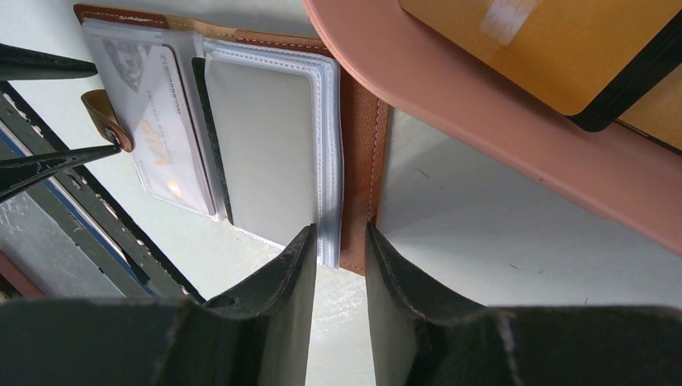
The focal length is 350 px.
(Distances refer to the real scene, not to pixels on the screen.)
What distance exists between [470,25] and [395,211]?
0.076m

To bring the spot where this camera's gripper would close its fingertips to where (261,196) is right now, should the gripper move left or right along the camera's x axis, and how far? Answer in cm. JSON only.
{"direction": "left", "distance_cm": 3.6}

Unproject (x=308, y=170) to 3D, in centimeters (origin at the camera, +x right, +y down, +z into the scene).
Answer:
(-1.4, -0.9, 13.6)

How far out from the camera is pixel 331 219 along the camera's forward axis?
0.475 feet

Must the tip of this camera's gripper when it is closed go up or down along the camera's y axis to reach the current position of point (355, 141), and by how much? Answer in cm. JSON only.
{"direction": "up", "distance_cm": 3.6}

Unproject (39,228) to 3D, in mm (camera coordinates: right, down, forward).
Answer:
(-339, 40, 382)

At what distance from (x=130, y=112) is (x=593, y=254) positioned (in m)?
0.205

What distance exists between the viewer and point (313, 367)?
9.87 inches

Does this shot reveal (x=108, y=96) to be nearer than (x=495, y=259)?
No

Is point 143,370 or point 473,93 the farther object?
point 473,93

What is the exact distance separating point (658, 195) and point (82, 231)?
1.292 ft

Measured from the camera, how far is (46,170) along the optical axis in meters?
0.155

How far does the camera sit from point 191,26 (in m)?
0.136

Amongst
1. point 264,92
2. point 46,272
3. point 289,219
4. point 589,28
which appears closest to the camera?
point 589,28

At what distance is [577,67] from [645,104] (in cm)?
1.7

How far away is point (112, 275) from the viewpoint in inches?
13.47

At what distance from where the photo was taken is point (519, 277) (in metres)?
0.130

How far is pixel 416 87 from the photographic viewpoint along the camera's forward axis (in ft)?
0.239

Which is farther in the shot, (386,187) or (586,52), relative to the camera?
(386,187)

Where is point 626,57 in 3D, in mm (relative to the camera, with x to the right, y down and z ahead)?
(56, -27, 68)

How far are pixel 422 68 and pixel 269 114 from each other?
6.8cm

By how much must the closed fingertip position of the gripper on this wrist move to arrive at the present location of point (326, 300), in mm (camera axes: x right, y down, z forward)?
(-9, 44, 49)

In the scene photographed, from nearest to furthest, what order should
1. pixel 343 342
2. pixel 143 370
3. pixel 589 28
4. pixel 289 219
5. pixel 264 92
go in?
pixel 143 370, pixel 589 28, pixel 264 92, pixel 289 219, pixel 343 342

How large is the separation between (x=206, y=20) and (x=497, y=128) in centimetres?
12.1

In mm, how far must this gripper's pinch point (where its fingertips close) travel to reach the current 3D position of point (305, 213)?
17

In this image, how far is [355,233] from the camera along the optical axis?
154mm

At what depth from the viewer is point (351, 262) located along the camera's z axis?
0.167m
